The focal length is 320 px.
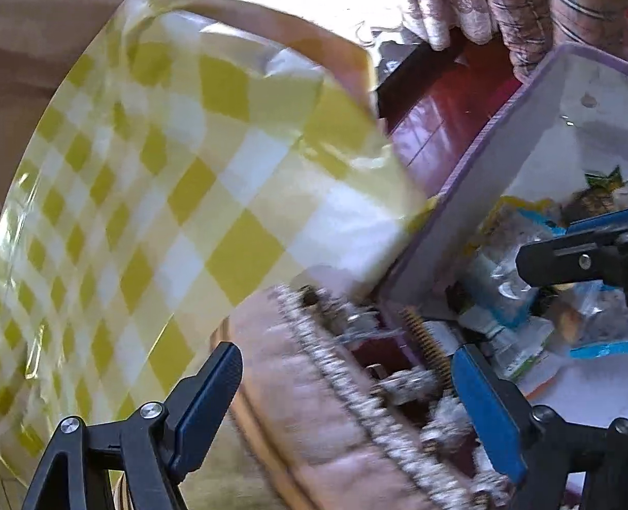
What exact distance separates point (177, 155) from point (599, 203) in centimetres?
40.8

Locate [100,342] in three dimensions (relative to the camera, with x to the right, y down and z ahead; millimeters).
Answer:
(-257, 101, 307)

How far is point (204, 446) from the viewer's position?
7.4cm

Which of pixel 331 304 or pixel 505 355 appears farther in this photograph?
pixel 505 355

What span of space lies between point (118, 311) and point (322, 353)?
10.69 inches

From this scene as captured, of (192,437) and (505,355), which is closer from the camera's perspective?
(192,437)

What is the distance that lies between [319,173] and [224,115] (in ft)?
0.39

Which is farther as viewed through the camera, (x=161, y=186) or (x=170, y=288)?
(x=161, y=186)

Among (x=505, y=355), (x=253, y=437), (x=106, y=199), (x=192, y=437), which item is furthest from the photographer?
(x=106, y=199)

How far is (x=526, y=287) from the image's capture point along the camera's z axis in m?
0.19

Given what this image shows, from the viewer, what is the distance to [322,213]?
0.20m

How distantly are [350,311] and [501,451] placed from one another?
0.11 metres

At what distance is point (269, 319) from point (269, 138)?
0.15 meters

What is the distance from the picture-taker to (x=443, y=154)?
0.85m

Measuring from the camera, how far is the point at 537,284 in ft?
0.36

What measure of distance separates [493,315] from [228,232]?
0.21 meters

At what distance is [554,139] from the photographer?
0.781ft

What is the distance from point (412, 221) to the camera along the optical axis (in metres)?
0.17

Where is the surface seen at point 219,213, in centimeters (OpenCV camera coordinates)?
(-7.6, -3.3, 24.5)

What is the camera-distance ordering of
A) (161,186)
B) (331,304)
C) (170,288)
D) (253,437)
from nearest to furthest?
(253,437)
(331,304)
(170,288)
(161,186)

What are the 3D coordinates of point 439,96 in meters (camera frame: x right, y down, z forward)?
(0.396, -0.523, 0.883)

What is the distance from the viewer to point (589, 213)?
189 mm

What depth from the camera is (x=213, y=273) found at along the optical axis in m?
0.23
